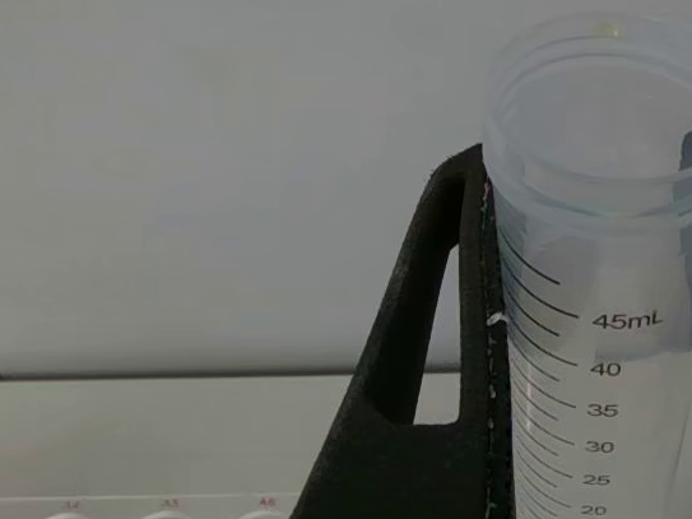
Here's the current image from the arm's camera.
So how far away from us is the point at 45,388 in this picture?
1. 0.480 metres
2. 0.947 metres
1
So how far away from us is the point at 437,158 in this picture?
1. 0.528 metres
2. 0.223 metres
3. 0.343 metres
3
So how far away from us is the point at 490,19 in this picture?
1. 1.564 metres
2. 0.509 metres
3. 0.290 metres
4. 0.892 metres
3
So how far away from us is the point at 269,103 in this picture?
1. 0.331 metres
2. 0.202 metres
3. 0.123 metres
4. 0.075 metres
1
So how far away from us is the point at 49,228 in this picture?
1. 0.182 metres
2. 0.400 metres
2
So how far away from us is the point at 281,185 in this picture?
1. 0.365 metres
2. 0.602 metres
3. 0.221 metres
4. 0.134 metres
1
